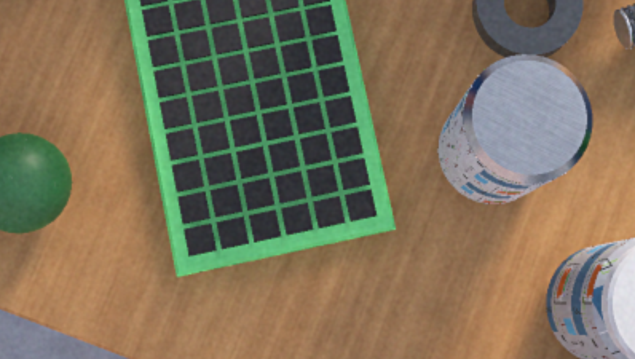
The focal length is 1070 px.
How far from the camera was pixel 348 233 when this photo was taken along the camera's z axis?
2.068 feet

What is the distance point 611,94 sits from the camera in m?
0.653

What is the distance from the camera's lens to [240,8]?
64.2cm

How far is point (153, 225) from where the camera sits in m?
0.645

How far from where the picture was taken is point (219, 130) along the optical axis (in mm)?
634

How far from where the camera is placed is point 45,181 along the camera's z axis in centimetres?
59.8

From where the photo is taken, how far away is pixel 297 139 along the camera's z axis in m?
0.636

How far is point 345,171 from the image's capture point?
63.1 centimetres

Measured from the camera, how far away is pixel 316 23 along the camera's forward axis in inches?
25.25
